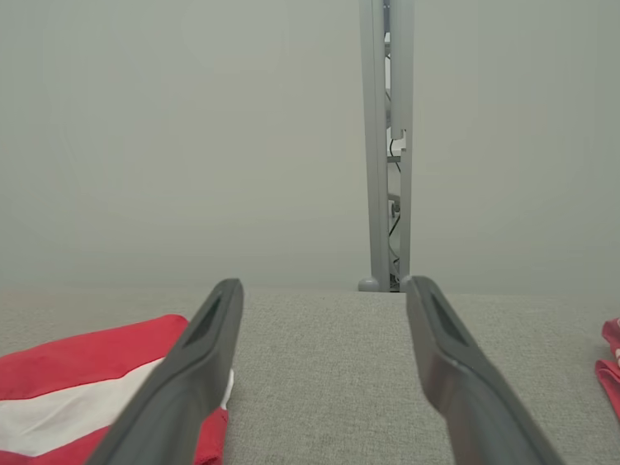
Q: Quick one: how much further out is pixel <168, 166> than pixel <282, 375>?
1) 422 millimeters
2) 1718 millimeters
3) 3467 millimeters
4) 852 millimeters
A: 1
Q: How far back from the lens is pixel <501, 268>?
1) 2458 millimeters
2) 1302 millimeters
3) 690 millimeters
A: 3
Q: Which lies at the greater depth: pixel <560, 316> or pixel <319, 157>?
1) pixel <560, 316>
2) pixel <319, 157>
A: 2
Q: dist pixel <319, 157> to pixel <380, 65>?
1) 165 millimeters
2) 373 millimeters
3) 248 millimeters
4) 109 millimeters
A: 1
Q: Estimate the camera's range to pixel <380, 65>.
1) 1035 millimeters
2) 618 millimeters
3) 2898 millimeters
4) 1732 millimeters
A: 2
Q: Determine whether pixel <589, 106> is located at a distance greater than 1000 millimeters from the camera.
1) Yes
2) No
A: 2
